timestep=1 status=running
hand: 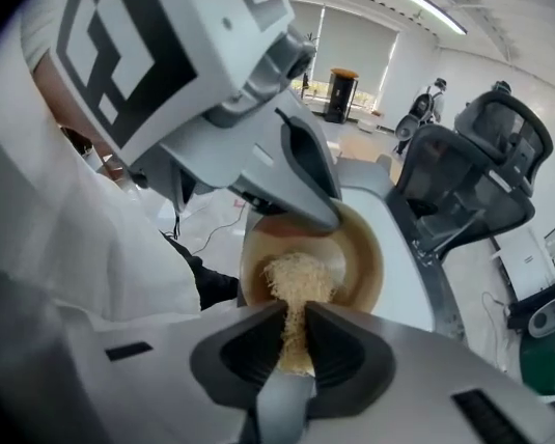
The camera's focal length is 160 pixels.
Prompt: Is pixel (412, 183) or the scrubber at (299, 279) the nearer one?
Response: the scrubber at (299, 279)

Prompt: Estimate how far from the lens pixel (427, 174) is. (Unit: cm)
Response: 35.0 centimetres

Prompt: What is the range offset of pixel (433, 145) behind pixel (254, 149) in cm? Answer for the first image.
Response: 19.4 centimetres

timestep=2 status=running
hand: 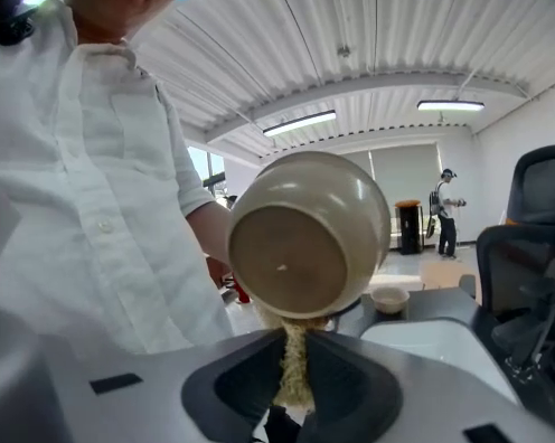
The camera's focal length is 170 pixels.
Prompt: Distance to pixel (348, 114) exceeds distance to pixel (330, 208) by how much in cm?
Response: 263.9 centimetres

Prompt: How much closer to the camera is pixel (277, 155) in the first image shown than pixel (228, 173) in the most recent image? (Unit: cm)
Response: 455.6 centimetres

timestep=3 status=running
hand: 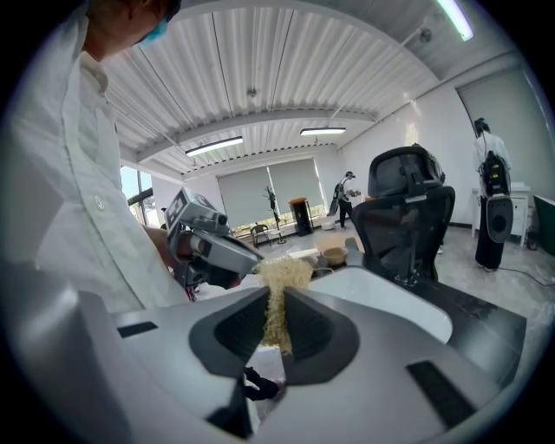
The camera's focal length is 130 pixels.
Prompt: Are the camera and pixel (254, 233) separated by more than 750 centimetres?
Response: no

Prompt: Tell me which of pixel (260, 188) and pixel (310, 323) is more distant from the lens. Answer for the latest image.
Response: pixel (260, 188)

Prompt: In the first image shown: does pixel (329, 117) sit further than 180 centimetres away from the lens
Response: yes

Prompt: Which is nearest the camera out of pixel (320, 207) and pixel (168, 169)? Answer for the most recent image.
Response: pixel (168, 169)

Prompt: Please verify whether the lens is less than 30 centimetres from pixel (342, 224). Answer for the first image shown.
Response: yes

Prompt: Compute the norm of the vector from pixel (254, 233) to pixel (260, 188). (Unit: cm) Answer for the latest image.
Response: 140.3 centimetres

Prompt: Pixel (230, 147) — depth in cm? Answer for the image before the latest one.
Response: 349.3 centimetres

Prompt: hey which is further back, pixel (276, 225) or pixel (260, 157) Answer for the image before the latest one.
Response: pixel (260, 157)

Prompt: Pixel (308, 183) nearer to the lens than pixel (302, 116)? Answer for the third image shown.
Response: no

